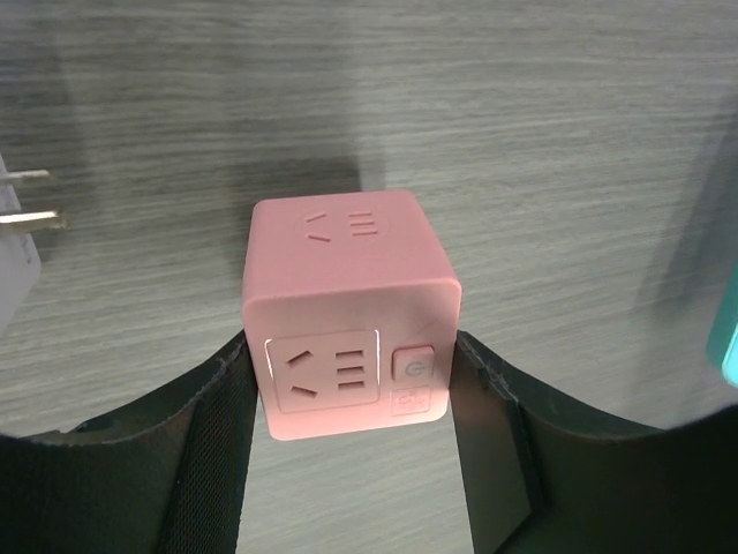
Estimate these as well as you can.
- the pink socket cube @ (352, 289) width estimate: 6 cm
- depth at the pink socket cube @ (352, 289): 11 cm
